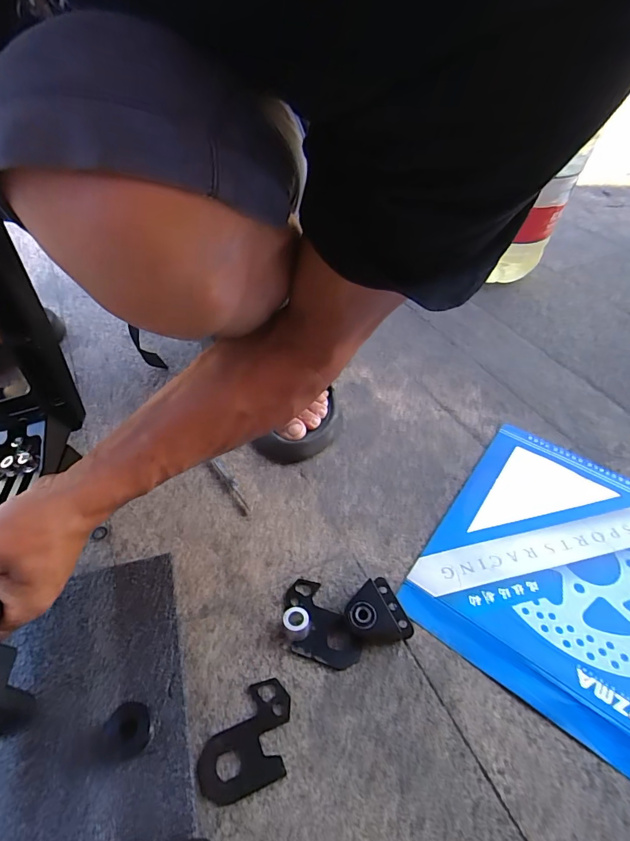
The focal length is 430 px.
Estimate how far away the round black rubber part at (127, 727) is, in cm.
28.6
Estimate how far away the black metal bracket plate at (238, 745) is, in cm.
29.9
